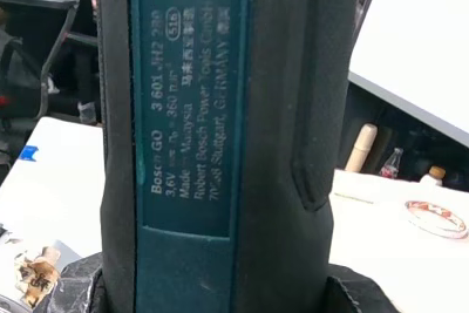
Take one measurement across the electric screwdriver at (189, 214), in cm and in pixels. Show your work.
Real size ~ 3.4 cm
Endpoints: (102, 214), (331, 214)
Size in the image = 331 - 102 = 229 px
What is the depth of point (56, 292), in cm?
7.5
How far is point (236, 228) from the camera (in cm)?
6.1
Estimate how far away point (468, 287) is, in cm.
48.4
